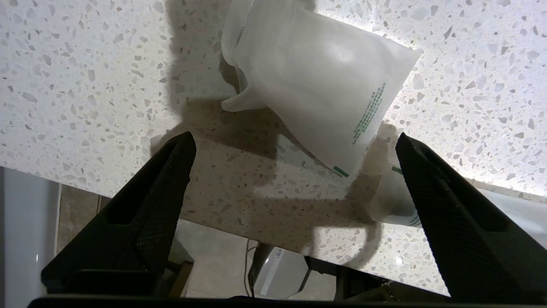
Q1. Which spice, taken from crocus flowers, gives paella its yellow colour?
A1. Saffron

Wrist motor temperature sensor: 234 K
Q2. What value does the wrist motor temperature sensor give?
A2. 234 K

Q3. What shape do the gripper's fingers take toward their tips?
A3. Tapered, narrowing to the tips

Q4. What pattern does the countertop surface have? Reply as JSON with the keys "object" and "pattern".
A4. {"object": "countertop", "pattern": "speckled"}

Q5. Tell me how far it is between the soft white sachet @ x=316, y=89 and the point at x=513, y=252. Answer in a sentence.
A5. They're about 80 mm apart.

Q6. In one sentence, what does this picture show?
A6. A pair of black gripper fingers is positioned over a pale counter on which a puffy white plastic packet is lying.

